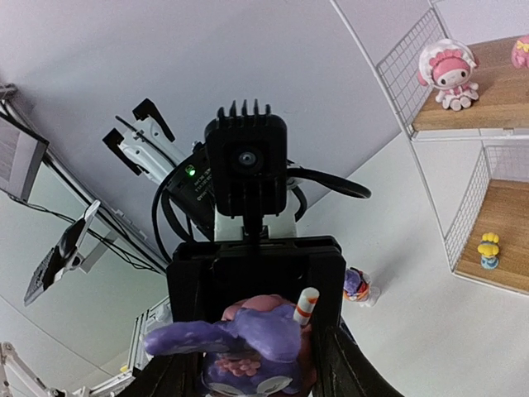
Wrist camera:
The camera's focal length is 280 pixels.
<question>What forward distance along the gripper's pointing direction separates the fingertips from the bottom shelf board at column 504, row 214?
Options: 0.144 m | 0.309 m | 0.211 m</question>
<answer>0.211 m</answer>
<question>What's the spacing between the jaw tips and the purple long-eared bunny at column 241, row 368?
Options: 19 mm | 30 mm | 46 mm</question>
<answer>19 mm</answer>
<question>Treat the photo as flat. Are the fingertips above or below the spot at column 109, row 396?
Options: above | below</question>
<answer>above</answer>
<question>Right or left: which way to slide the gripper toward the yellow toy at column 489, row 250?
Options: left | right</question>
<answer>right</answer>
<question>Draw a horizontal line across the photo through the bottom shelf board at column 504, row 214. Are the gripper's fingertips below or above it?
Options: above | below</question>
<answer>below</answer>
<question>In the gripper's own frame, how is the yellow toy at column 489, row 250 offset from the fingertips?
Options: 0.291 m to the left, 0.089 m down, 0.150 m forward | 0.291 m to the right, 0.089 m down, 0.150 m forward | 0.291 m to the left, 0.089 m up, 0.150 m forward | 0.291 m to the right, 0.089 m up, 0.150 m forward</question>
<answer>0.291 m to the right, 0.089 m down, 0.150 m forward</answer>
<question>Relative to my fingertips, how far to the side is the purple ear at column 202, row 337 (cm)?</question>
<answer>1.4 cm to the left</answer>
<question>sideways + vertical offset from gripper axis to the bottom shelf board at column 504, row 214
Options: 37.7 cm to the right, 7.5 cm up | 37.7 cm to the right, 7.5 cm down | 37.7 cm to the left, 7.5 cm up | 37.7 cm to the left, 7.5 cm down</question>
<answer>37.7 cm to the right, 7.5 cm down</answer>
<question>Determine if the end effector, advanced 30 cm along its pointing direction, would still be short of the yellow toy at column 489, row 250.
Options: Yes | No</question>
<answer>No</answer>
